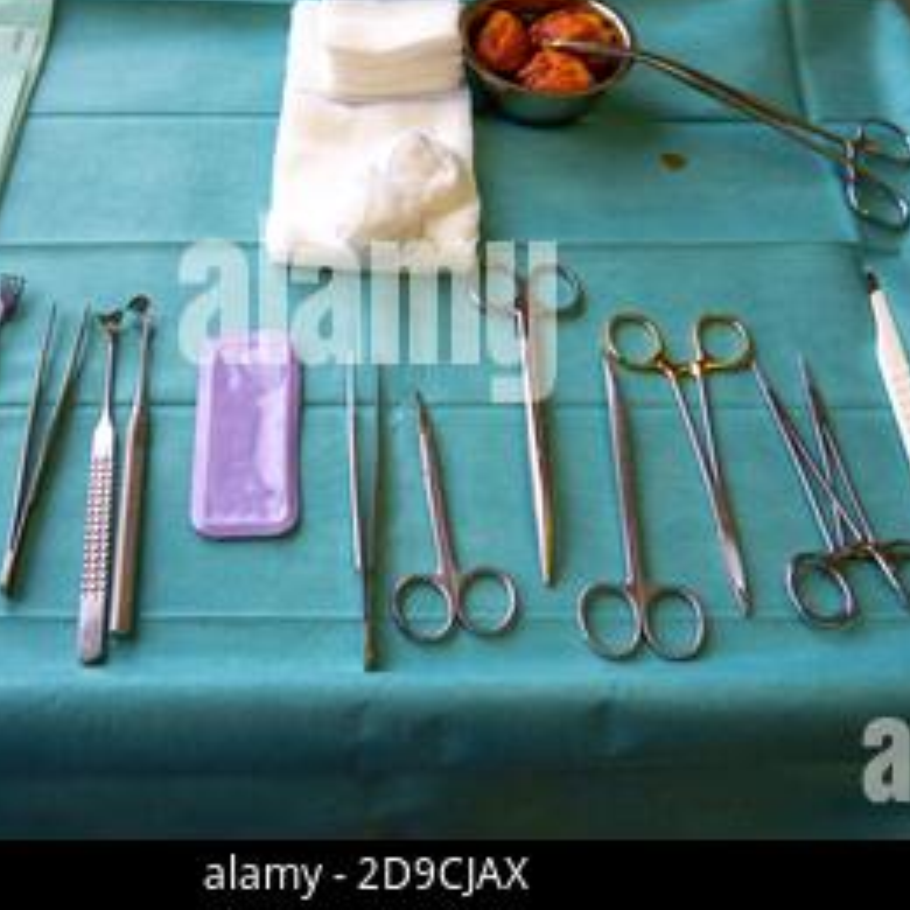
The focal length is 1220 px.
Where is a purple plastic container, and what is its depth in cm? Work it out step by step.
Position in the image: (246, 439)
Edge pixels: (239, 537), (253, 334)
Size in pixels = sqrt((253 - 239)**2 + (537 - 334)**2) = 203 px
Real size ~ 9.0 cm
Depth = focal length * real size / size in pixels = 1220 * 9.0 / 203 = 54.1 cm
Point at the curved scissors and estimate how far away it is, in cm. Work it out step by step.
Position in the image: (530, 383)
Edge pixels: (533, 267), (544, 582)
Size in pixels = sqrt((544 - 533)**2 + (582 - 267)**2) = 315 px
Real size ~ 15.1 cm
Depth = focal length * real size / size in pixels = 1220 * 15.1 / 315 = 58.5 cm
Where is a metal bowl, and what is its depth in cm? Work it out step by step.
Position in the image: (519, 92)
Edge pixels: (463, 8), (603, 92)
Size in pixels = sqrt((603 - 463)**2 + (92 - 8)**2) = 163 px
Real size ~ 8.5 cm
Depth = focal length * real size / size in pixels = 1220 * 8.5 / 163 = 63.6 cm
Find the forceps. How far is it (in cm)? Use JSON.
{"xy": [799, 131], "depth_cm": 65.3}
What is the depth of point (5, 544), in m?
0.51
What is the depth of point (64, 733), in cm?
47.0
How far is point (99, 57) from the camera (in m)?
0.67
